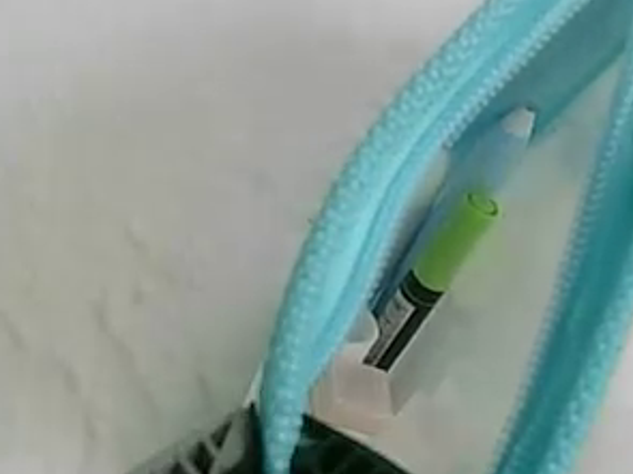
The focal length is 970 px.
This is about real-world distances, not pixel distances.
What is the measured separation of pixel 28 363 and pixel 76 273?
0.035 m

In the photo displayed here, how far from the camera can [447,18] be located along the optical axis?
1.196 feet

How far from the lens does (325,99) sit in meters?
0.357

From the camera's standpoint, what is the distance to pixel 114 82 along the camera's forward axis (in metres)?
0.366

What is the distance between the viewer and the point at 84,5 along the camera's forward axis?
1.242 feet

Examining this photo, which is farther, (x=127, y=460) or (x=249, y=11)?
(x=249, y=11)

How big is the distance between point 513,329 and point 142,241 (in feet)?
0.436

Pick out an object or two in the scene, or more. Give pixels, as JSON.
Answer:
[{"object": "small white eraser", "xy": [363, 387]}, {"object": "green-capped pen", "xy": [436, 258]}, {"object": "blue zipper", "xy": [610, 237]}]

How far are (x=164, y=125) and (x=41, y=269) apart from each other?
0.068 metres

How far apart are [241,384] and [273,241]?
0.170ft

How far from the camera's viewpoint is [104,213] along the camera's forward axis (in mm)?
349

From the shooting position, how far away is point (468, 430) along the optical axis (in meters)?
0.314

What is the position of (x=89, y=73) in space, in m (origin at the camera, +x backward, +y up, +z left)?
(-0.369, 0.062, 0.086)

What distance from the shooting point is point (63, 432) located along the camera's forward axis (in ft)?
1.065

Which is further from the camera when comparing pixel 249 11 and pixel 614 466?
pixel 249 11

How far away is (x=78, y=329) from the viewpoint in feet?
1.102

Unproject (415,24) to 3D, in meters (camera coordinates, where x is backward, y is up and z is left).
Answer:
(-0.365, 0.080, -0.037)
